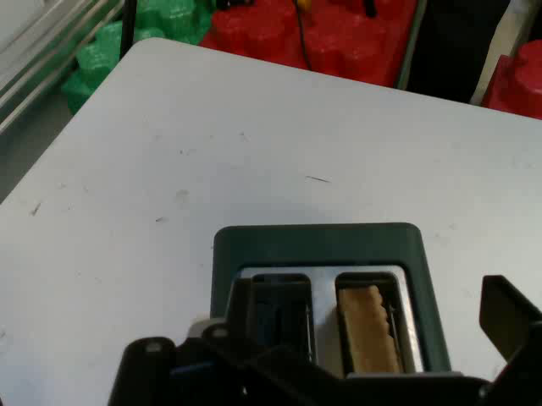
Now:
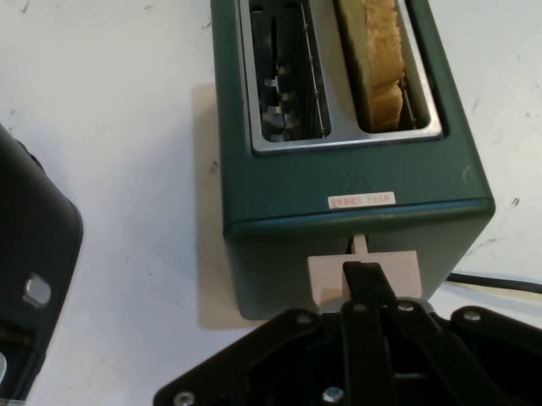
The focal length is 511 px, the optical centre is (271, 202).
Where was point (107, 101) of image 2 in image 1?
[102, 328]
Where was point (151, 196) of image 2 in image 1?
out of view
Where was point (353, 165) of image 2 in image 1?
out of view
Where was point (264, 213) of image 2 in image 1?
out of view
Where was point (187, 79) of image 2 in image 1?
[189, 307]
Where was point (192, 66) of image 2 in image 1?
[196, 291]
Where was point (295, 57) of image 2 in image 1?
[300, 347]
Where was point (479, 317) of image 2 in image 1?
on the gripper
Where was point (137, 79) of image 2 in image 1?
[137, 302]
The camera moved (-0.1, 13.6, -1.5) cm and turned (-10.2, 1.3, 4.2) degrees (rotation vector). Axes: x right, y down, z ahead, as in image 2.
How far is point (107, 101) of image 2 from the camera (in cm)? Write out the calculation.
In image 1: (102, 328)
Lens distortion: small
Without the rotation = (102, 328) rotated by (10.2, -1.3, -4.2) degrees = (100, 247)
Disparity in y = 247 − 101 = 146 px
Pixels from centre = 247 − 202 = 45 px
Depth = (focal length × move down − pixels from centre × move ahead) ÷ disparity = (511 × 13.6 − 45 × (-1.5)) ÷ 146 = (6949.6 − (-67.5)) ÷ 146 = 7017.1 ÷ 146 = 48.1 cm
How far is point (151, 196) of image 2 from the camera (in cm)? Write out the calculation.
In image 1: out of view, so can't triangulate
Depth by eye ≈ 43.5 cm
